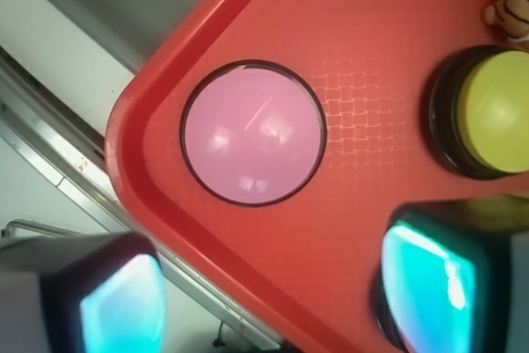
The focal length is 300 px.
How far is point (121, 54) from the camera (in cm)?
18.1
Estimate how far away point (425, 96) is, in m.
0.19
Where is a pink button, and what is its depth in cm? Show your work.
Position in the image: (253, 133)
Endpoints: (202, 81), (304, 184)
Size in the image = sqrt((304 - 202)^2 + (184 - 81)^2) = 145 px
Real size: about 7.5 cm
Depth = focal length * real size / size in the image = 300 * 7.5 / 145 = 15.5 cm
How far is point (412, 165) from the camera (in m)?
0.20
